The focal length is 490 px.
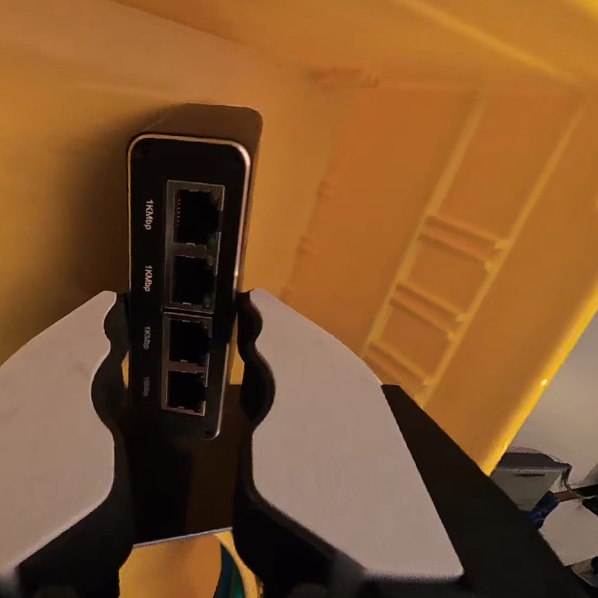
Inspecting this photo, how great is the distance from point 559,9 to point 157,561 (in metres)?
0.28

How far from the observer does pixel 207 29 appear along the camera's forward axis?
5.95 inches

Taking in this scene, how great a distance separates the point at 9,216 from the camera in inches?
5.56

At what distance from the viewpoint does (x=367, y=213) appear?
0.19m

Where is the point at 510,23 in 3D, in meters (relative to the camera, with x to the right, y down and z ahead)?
(0.037, -0.051, 0.108)

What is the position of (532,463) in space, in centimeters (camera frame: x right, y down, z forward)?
(20.4, 15.6, 51.0)

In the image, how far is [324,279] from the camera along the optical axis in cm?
20.4

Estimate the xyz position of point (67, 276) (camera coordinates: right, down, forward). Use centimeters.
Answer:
(-8.2, -0.8, 16.0)

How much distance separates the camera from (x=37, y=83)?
133mm

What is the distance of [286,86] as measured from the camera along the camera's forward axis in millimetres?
179

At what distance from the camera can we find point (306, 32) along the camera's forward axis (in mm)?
136

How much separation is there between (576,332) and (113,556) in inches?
5.06

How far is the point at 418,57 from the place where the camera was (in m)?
0.14

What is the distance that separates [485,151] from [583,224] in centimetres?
3.4

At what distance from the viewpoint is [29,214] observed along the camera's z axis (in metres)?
0.14
